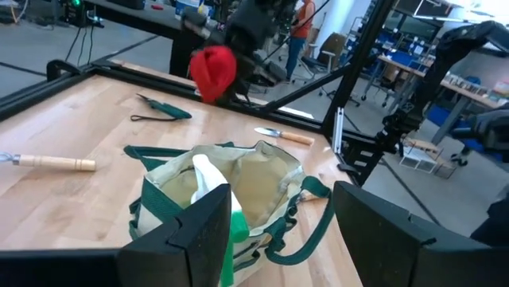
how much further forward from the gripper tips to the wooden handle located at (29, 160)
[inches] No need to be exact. 9 inches.
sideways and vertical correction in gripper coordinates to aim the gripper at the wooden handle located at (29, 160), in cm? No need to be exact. Left by 34 centimetres and down by 9 centimetres.
